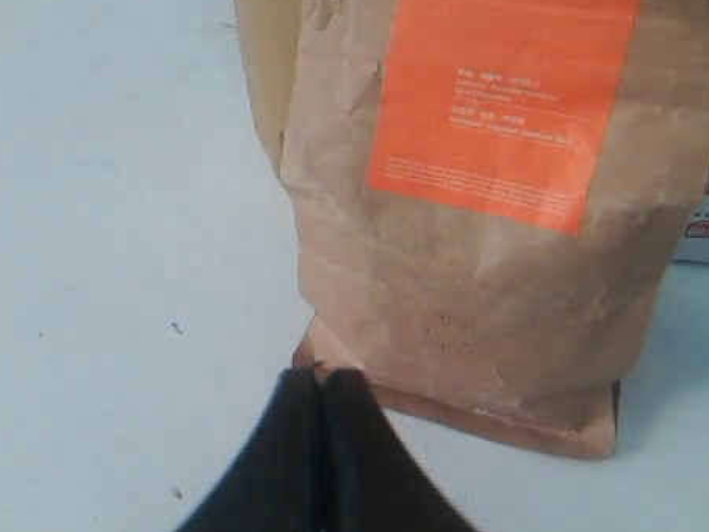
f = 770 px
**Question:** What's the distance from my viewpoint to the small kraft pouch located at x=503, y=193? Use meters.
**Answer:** 0.225

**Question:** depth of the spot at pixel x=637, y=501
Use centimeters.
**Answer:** 26.2

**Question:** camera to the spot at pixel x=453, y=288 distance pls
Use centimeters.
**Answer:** 24.1

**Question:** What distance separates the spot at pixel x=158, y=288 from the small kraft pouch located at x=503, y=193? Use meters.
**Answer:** 0.171

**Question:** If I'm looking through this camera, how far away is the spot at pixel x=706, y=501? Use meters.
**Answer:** 0.263

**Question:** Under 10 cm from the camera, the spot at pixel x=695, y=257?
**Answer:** No.

